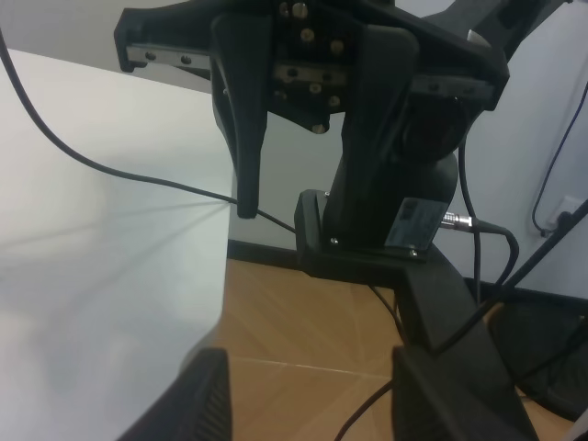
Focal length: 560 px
[request] which one closer to camera, point column 253, row 308 or point column 74, row 342?
[reply] Point column 74, row 342, by the look of it.
[request] Find the depth of point column 225, row 195.
[reply] Its depth is about 0.488 m.
[request] distance point column 245, row 417 and point column 206, row 405
[reply] My estimate is 1.044 m.
